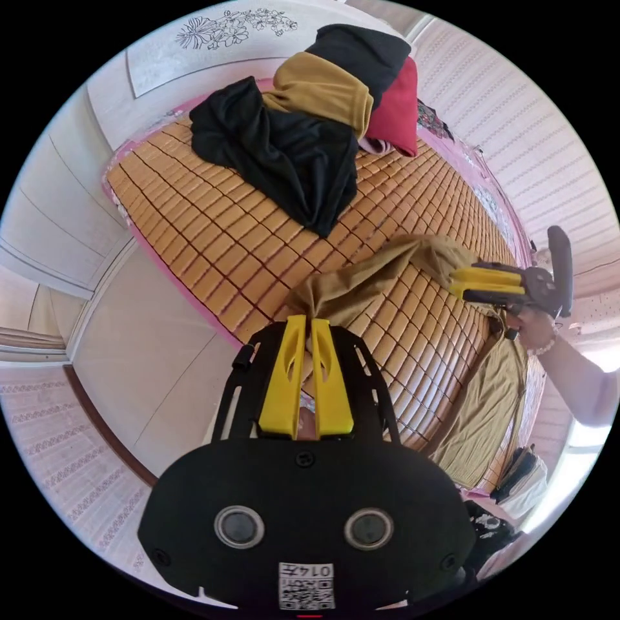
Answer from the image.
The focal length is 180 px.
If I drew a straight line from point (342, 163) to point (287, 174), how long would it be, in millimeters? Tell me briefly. Estimated: 87mm.
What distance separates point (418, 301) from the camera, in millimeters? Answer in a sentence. It's about 243mm away.
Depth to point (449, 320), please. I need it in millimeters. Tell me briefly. About 258mm from the camera.
